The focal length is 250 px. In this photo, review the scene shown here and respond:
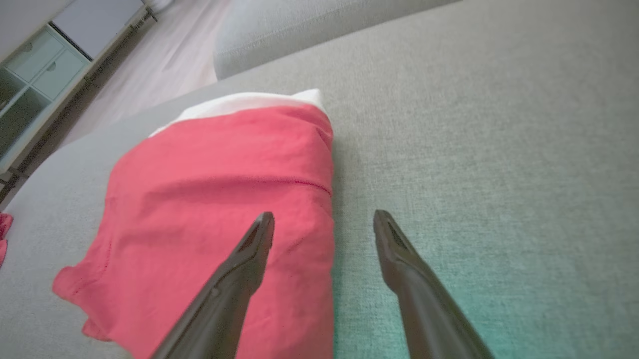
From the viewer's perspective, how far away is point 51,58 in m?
1.577

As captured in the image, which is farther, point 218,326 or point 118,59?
point 118,59

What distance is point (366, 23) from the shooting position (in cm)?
40.0

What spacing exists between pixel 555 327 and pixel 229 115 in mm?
197

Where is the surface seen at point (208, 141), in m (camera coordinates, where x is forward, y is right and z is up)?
(0.149, -0.068, 0.035)

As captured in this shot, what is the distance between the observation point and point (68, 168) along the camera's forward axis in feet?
1.162

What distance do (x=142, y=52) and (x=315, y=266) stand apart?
2.727 m

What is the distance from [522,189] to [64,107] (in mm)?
2916

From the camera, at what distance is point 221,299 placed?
0.223 feet

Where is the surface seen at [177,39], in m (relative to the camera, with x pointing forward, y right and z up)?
(1.821, -1.082, 1.218)

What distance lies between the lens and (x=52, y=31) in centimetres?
157.2

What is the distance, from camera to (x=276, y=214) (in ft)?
0.394

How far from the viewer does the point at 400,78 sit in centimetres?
19.6

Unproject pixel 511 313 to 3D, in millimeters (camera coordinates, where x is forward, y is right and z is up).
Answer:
(104, 83, -49)

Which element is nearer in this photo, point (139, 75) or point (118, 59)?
point (139, 75)

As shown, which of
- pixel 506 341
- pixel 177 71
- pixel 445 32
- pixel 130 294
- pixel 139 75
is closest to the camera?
pixel 506 341

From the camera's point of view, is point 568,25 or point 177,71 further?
point 177,71

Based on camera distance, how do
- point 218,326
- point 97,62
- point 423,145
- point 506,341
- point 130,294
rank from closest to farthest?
point 218,326 → point 506,341 → point 130,294 → point 423,145 → point 97,62

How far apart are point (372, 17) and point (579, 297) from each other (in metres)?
0.450

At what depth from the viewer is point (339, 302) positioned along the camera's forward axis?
0.128 metres

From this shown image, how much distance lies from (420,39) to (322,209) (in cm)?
20.0

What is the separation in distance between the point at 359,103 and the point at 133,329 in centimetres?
20.3

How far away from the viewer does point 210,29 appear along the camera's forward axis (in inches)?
65.13
